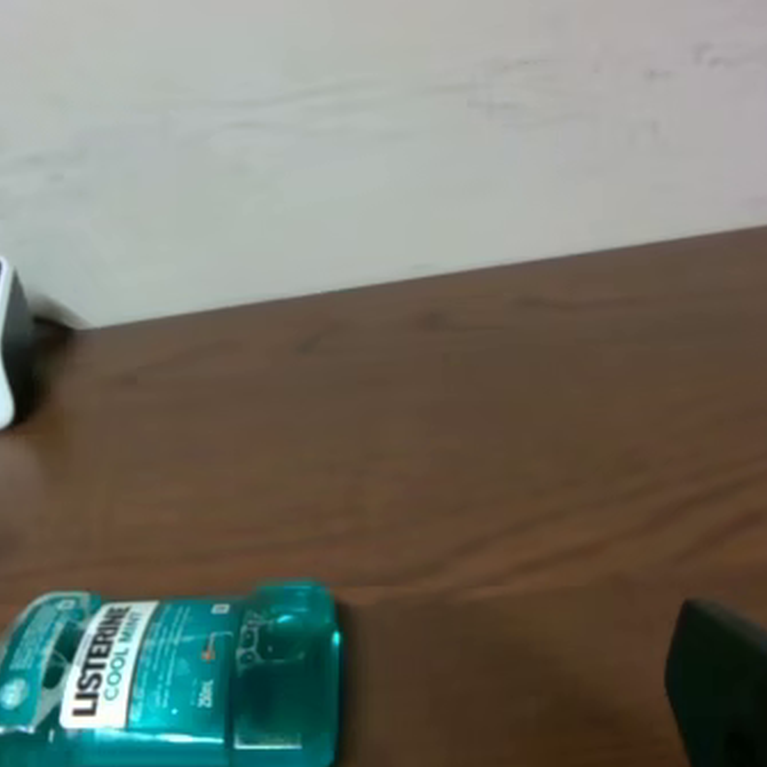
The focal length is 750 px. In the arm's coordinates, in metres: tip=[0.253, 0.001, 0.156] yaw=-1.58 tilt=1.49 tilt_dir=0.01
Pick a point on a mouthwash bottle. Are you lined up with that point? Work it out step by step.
Mouthwash bottle: at (188, 683)
Spot straight below the gripper: below the picture
Gap right in the picture ≈ -0.053 m
Gap up in the picture ≈ 0.108 m
Picture right, in the arm's axes = (cos(yaw), sin(yaw)) = (cos(-1.58), sin(-1.58)) = (-0.009, -1.000)
Picture up, in the arm's axes = (-sin(yaw), cos(yaw)) = (1.000, -0.009)
Move = gap right × picture right + gap up × picture up = -0.053 × (-0.009, -1.000) + 0.108 × (1.000, -0.009) = (0.108, 0.052) m
Goal = tip + move = (0.253, 0.001) + (0.108, 0.052) = (0.361, 0.053) m
Length of the move = √(0.108² + 0.052²) = 0.120 m
Lined up (within 0.02 m)? 0.120 ≥ 0.02, so no
